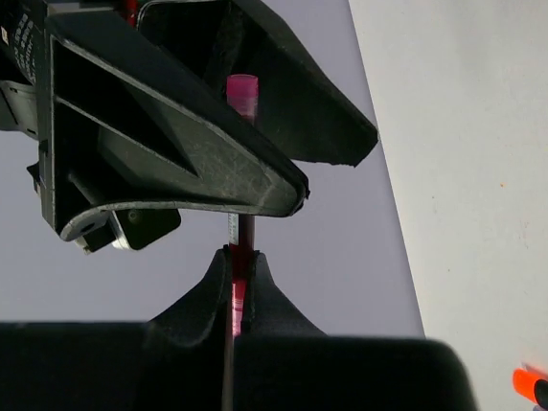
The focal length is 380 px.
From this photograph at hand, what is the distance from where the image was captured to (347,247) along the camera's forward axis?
66.7 centimetres

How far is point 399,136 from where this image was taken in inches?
23.19

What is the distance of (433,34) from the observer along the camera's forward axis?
432mm

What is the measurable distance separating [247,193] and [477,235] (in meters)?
0.40

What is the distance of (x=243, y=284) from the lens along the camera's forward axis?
0.10m

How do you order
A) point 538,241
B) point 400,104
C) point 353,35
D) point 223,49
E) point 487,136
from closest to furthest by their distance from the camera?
point 223,49 < point 538,241 < point 487,136 < point 400,104 < point 353,35

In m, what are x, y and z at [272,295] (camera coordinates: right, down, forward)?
(0.000, 0.023, 0.097)

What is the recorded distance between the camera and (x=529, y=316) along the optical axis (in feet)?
1.20

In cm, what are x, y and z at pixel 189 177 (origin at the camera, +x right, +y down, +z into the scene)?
(-2.6, -0.9, 11.5)

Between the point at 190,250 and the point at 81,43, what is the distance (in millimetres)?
587

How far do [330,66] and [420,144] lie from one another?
9.97 inches

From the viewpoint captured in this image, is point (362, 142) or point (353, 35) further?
point (353, 35)

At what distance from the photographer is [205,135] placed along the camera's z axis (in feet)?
0.34

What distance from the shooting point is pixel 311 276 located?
0.66 m

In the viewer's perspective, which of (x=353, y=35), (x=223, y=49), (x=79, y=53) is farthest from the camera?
(x=353, y=35)

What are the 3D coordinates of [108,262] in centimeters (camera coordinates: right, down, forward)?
(-27.0, 9.2, 60.0)

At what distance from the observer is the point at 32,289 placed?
0.57 meters

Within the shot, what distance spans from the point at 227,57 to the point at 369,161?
0.56 m

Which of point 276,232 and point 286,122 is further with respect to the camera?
point 276,232

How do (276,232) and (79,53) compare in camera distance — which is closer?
(79,53)

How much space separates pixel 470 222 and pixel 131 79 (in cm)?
43.2

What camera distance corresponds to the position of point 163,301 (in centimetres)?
65.1

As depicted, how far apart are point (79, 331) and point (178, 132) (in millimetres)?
82
